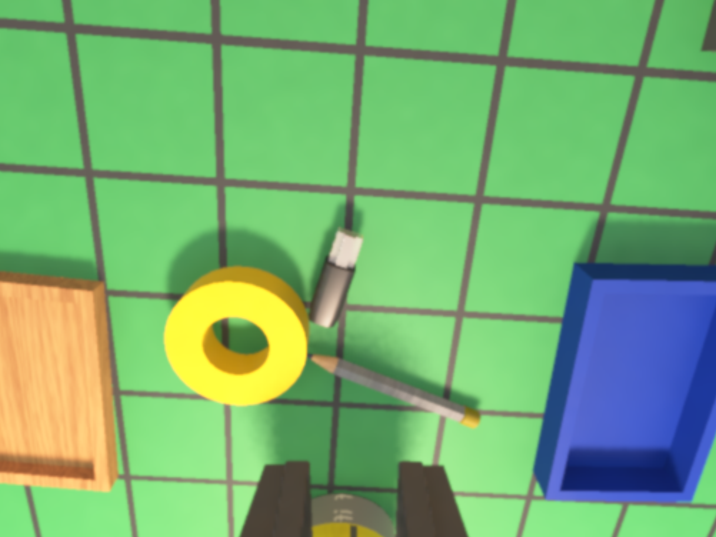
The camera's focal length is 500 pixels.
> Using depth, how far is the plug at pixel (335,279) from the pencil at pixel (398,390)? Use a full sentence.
The actual distance between the plug at pixel (335,279) and the pencil at pixel (398,390) is close to 71 mm.
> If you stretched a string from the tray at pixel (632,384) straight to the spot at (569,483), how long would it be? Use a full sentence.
The tray at pixel (632,384) and the spot at (569,483) are 63 mm apart.
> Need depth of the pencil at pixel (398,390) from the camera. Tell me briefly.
The pencil at pixel (398,390) sits 256 mm from the camera.
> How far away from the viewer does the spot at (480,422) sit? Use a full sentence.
The spot at (480,422) lies at roughly 275 mm from the camera.
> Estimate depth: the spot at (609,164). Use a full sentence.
The camera sees the spot at (609,164) at a depth of 223 mm.
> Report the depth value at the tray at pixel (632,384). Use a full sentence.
The tray at pixel (632,384) appears at a camera distance of 263 mm.
